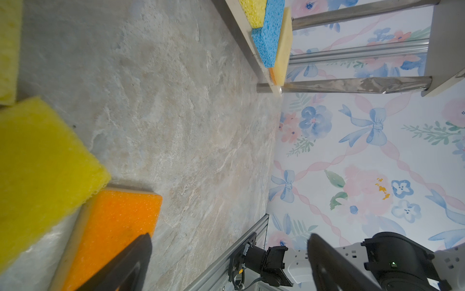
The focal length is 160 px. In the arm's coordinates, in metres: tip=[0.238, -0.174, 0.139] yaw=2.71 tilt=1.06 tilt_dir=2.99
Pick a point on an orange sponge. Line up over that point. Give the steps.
Orange sponge: pixel (118, 215)
Where the gripper would land: (119, 194)
Error right in the picture ≈ -0.004 m
Error up in the picture ≈ -0.018 m
Picture right, in the arm's axes = (cos(yaw), sin(yaw)) = (cos(2.71), sin(2.71)) = (-0.908, 0.418)
Picture up, in the arm's axes = (-sin(yaw), cos(yaw)) = (-0.418, -0.908)
Move = error right * picture right + error up * picture up = -0.004 * (-0.908, 0.418) + (-0.018) * (-0.418, -0.908) = (0.011, 0.015) m
Goal = tip + move = (0.238, -0.174) + (0.011, 0.015) = (0.249, -0.159) m
Length of the move = sqrt(0.011^2 + 0.015^2) = 0.019 m
Lined up before the move (within 0.02 m)? 0.019 < 0.02, so yes
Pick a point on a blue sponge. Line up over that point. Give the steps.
Blue sponge: pixel (265, 35)
Where the gripper would land: (119, 194)
Error right in the picture ≈ 0.188 m
Error up in the picture ≈ 0.169 m
Picture right, in the arm's axes = (cos(yaw), sin(yaw)) = (cos(2.71), sin(2.71)) = (-0.908, 0.418)
Picture up, in the arm's axes = (-sin(yaw), cos(yaw)) = (-0.418, -0.908)
Move = error right * picture right + error up * picture up = 0.188 * (-0.908, 0.418) + 0.169 * (-0.418, -0.908) = (-0.241, -0.075) m
Goal = tip + move = (0.238, -0.174) + (-0.241, -0.075) = (-0.003, -0.249) m
Length of the move = sqrt((-0.241)^2 + (-0.075)^2) = 0.252 m
Lined up before the move (within 0.02 m)? 0.252 >= 0.02, so no
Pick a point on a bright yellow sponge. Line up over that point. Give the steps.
Bright yellow sponge: pixel (52, 174)
Where the gripper would land: (119, 194)
Error right in the picture ≈ -0.039 m
Error up in the picture ≈ 0.032 m
Picture right, in the arm's axes = (cos(yaw), sin(yaw)) = (cos(2.71), sin(2.71)) = (-0.908, 0.418)
Picture up, in the arm's axes = (-sin(yaw), cos(yaw)) = (-0.418, -0.908)
Move = error right * picture right + error up * picture up = -0.039 * (-0.908, 0.418) + 0.032 * (-0.418, -0.908) = (0.022, -0.045) m
Goal = tip + move = (0.238, -0.174) + (0.022, -0.045) = (0.260, -0.219) m
Length of the move = sqrt(0.022^2 + (-0.045)^2) = 0.050 m
Lined up before the move (within 0.02 m)? 0.050 >= 0.02, so no
